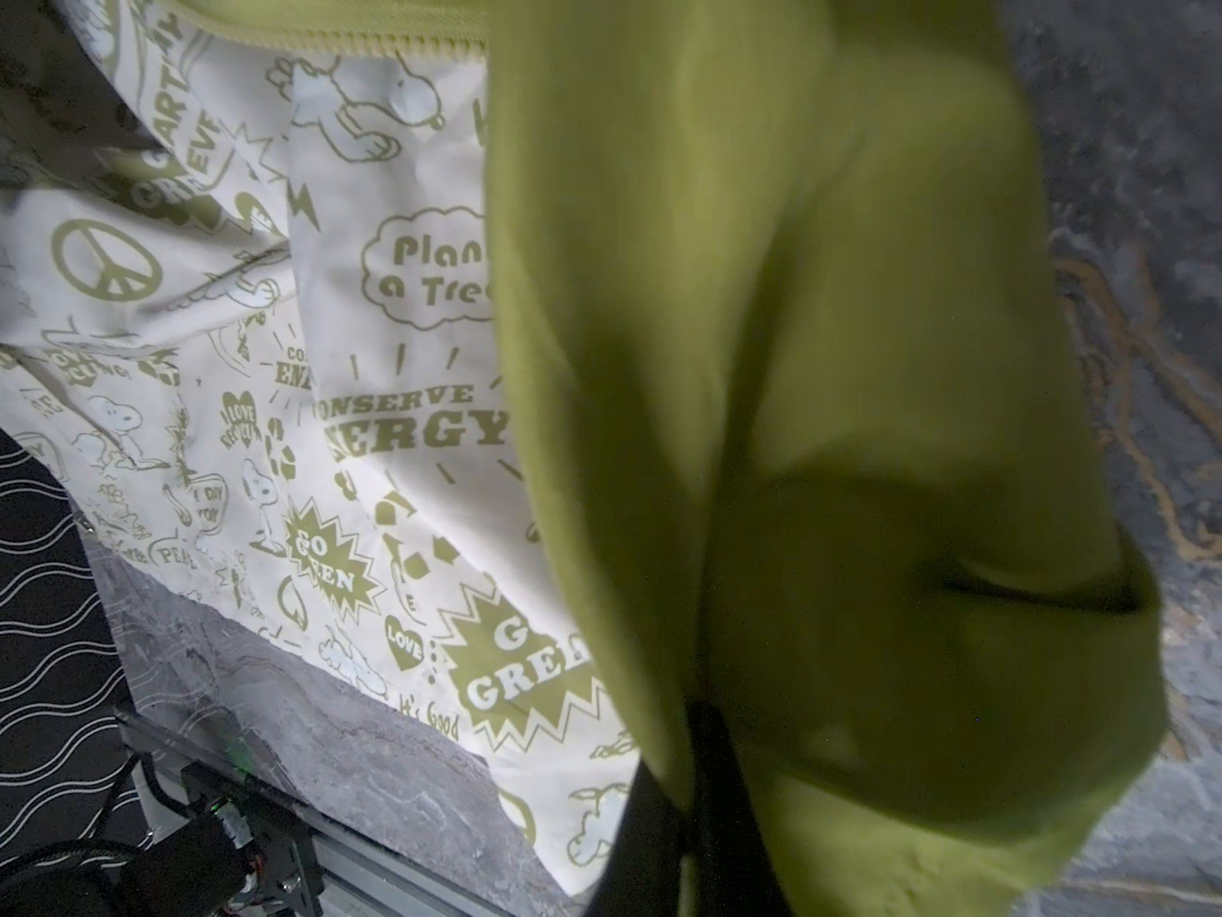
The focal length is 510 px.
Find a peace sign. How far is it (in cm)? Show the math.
Location: (103, 259)
Edge pixels: (88, 295), (120, 232)
Span in pixels = sqrt((120 - 88)^2 + (295 - 232)^2) = 71 px
Real span ≈ 2.9 cm
Distance = focal length * real span / span in pixels = 510 * 2.9 / 71 = 20.8 cm
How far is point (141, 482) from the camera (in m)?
0.385
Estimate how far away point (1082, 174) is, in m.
0.104
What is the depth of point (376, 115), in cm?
13.3
